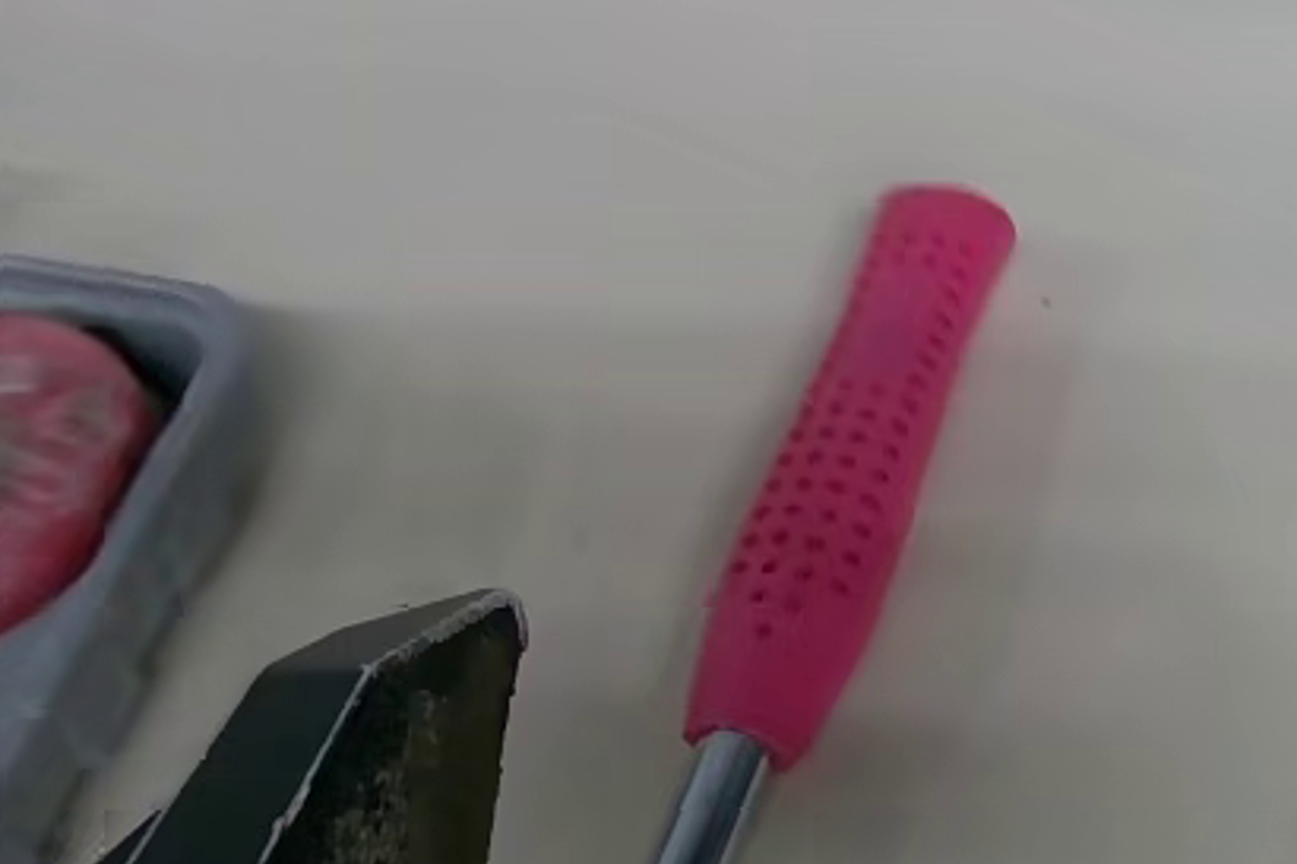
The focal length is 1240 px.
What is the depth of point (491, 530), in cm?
17.3
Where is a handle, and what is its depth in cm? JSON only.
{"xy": [801, 590], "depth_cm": 15.9}
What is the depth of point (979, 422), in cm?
18.5
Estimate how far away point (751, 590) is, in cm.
16.0
